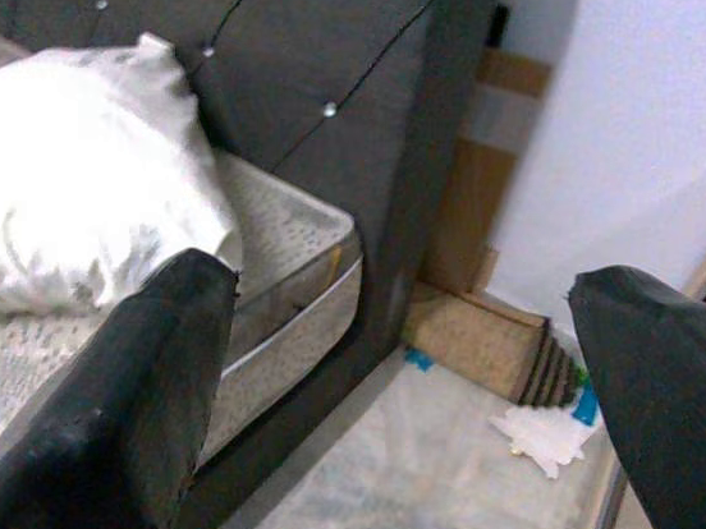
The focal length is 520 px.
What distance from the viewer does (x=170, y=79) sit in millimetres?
834

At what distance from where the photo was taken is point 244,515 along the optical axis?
0.81 m

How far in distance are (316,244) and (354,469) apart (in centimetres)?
40.4

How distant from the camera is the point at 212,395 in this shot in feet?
0.31

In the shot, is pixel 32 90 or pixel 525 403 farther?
pixel 525 403

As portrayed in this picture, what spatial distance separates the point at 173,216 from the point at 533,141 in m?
0.72

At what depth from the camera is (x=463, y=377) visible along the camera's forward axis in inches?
42.16

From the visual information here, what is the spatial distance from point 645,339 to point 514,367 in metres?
1.01

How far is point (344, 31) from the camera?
0.71 metres

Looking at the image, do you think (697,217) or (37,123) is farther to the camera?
(697,217)

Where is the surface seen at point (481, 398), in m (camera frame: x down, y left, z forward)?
(0.268, -0.258, 1.039)

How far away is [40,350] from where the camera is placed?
0.56 meters

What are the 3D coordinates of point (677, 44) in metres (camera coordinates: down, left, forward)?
(-0.358, -0.526, 0.821)

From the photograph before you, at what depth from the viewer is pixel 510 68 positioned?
3.123 feet

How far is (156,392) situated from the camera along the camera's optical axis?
6.6cm

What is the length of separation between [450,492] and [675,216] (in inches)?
24.78

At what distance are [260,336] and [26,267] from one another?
27.1cm

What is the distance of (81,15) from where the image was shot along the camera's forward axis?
3.332 ft

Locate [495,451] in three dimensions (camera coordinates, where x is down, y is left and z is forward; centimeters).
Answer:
(34.3, -26.2, 94.9)

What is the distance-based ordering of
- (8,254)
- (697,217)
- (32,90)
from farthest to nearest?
(697,217), (32,90), (8,254)

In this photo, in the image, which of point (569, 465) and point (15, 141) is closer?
point (15, 141)

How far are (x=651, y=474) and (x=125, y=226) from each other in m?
0.56

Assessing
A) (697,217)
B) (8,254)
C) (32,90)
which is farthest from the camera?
(697,217)
